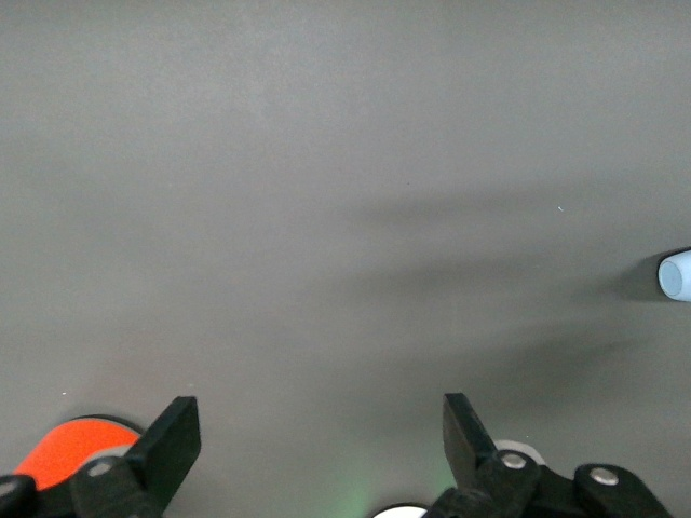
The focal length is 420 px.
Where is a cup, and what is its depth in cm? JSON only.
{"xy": [675, 275], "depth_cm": 51.0}
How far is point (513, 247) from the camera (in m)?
0.53
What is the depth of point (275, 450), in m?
0.64
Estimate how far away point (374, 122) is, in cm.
48.2
